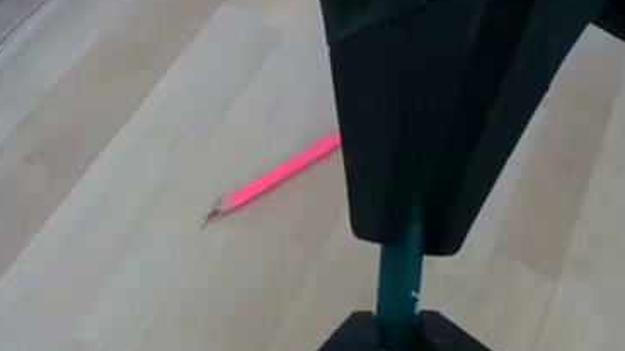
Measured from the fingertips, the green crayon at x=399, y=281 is 0.7 inches away.
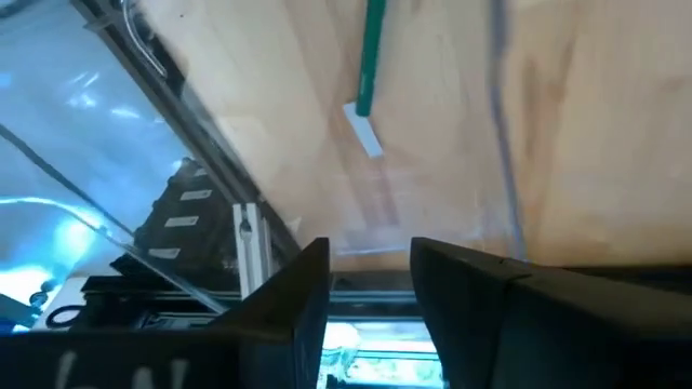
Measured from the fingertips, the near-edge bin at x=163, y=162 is 8.4 inches away.
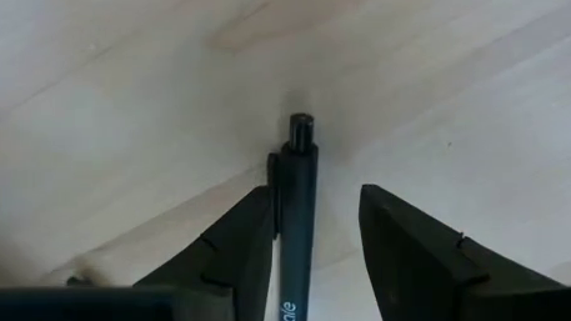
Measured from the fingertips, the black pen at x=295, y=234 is 0.7 inches away.
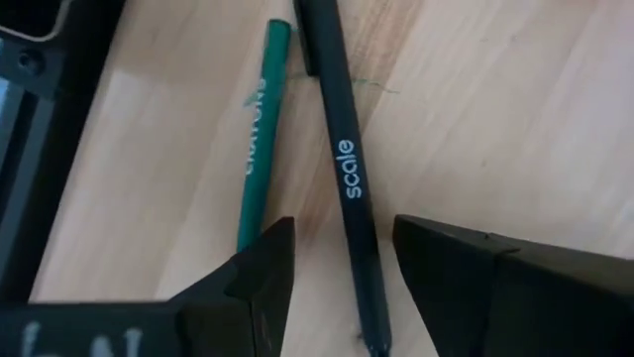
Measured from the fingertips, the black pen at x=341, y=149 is 1.2 inches away.
